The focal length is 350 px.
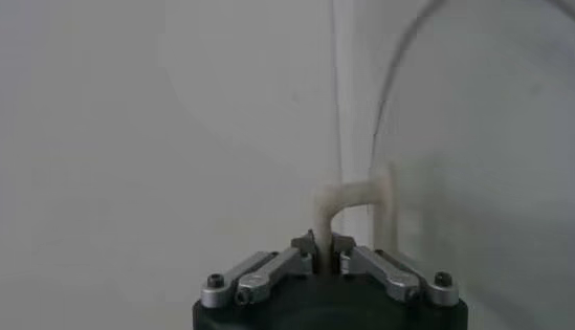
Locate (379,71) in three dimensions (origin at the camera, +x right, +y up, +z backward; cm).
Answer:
(8.7, 8.8, -31.9)

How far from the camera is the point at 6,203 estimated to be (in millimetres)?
468

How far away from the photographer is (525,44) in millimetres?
136

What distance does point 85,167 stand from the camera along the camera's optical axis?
47.8cm

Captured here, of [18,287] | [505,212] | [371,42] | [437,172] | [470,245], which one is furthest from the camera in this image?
[18,287]

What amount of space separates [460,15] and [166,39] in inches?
16.21

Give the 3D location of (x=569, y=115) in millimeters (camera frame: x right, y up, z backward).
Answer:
(100, 17, -117)

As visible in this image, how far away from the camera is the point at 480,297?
17.8 cm

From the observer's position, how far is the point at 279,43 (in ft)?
1.651

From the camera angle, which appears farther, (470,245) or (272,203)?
(272,203)

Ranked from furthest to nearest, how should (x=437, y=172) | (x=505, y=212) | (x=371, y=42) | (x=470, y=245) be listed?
(x=371, y=42) > (x=437, y=172) > (x=470, y=245) > (x=505, y=212)

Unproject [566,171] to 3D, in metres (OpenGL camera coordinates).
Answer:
(0.101, -0.002, -0.120)

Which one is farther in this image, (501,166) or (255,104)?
(255,104)

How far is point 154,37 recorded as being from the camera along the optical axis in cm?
48.1

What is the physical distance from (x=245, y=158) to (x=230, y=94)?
0.094 m

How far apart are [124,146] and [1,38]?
0.204m

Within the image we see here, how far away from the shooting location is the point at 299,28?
50.7 cm

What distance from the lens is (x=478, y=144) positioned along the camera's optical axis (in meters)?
0.173

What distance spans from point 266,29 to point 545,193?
0.444 metres

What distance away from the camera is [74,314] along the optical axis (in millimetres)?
483

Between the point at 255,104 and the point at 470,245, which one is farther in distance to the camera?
the point at 255,104

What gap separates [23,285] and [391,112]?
0.522 meters

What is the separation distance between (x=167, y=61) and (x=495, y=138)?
442mm
